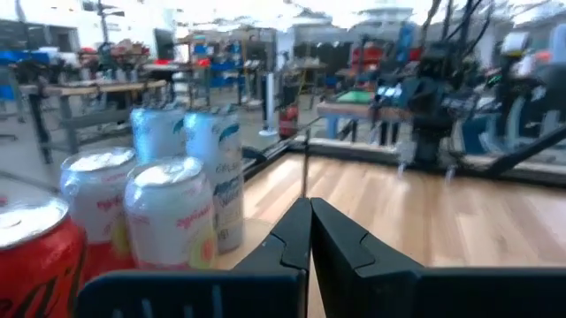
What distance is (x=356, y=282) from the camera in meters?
0.058

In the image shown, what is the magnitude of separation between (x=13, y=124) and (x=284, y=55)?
4.139 meters

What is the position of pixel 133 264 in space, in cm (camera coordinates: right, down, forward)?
(-13.7, 9.4, 25.8)

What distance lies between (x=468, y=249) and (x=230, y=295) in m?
0.471

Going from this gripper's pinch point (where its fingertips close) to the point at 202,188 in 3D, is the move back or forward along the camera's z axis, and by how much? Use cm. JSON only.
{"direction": "forward", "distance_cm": 10.8}

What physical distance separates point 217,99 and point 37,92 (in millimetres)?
2426

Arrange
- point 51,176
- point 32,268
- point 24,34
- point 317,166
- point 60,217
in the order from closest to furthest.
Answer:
point 32,268 → point 60,217 → point 317,166 → point 51,176 → point 24,34

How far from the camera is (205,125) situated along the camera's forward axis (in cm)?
27.4

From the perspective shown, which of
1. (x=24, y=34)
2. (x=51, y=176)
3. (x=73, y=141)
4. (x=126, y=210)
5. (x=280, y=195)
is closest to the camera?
(x=126, y=210)

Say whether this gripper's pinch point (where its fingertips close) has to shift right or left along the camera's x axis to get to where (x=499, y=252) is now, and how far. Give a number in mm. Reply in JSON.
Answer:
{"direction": "right", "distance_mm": 292}

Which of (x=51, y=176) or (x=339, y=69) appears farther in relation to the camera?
(x=339, y=69)

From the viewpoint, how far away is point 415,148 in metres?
0.710

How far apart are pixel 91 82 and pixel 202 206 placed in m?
3.945

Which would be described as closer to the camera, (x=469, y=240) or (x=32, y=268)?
(x=32, y=268)

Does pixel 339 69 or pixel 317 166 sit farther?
pixel 339 69

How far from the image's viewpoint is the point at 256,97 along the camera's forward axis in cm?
502.0

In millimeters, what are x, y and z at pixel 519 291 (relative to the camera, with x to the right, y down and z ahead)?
(29, 16, 36)

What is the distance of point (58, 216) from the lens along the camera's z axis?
0.510 feet

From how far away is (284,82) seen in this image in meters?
4.787

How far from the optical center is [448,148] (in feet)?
2.307

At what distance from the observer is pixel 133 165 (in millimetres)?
255

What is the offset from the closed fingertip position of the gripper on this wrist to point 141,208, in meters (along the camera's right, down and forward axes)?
(-0.107, 0.013, 0.085)

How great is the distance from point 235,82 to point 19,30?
2835mm

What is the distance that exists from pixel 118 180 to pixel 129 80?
13.509ft

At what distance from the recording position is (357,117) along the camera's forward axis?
5.822 feet

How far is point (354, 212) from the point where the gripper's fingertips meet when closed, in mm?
419

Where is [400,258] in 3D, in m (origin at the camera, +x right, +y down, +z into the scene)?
(0.025, 0.021, 0.062)
